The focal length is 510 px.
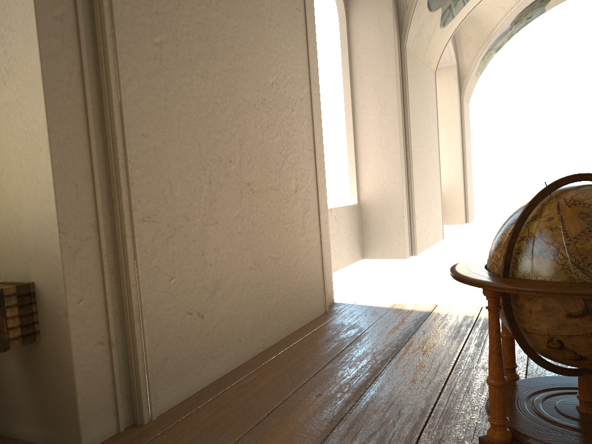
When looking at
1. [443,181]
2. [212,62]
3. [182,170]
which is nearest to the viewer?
[182,170]

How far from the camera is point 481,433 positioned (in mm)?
2947

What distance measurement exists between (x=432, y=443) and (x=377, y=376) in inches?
43.1

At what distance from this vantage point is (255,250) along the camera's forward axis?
15.5 ft

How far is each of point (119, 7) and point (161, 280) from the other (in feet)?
5.94

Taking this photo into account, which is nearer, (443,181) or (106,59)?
(106,59)

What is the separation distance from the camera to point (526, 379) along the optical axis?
3.06 metres

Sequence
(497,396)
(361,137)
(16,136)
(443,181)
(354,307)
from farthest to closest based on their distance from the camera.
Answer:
1. (443,181)
2. (361,137)
3. (354,307)
4. (16,136)
5. (497,396)

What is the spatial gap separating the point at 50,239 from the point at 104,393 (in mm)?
1019

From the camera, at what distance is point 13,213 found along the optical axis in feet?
10.2

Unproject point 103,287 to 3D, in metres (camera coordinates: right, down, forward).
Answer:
(-1.21, 0.35, 3.22)

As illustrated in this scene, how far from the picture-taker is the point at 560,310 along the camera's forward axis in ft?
7.34

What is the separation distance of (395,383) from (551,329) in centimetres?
167

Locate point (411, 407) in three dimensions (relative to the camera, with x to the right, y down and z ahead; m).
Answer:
(0.75, 1.14, 3.34)

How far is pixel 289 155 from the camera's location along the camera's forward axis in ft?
17.8

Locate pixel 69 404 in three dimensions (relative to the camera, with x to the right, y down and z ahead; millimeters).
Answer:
(-1351, 1028, 3052)

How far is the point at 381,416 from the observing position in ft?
10.6

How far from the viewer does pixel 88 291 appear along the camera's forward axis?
10.2ft

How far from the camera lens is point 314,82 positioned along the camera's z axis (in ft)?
20.6

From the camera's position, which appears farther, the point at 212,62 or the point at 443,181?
the point at 443,181

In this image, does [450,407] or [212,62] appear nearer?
[450,407]

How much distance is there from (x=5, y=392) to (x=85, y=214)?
130 centimetres

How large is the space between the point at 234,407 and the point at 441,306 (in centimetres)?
327
